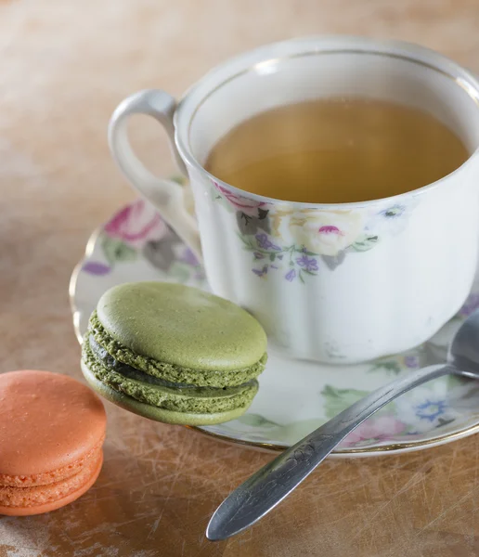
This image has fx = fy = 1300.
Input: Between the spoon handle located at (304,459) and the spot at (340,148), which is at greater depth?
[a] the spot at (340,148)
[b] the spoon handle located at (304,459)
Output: [a] the spot at (340,148)
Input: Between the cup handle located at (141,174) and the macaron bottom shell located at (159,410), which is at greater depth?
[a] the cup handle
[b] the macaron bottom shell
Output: [a] the cup handle
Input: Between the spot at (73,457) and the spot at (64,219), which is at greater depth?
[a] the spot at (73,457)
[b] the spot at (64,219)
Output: [b] the spot at (64,219)
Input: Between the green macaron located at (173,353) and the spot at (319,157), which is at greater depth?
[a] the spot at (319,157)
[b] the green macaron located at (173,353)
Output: [a] the spot at (319,157)
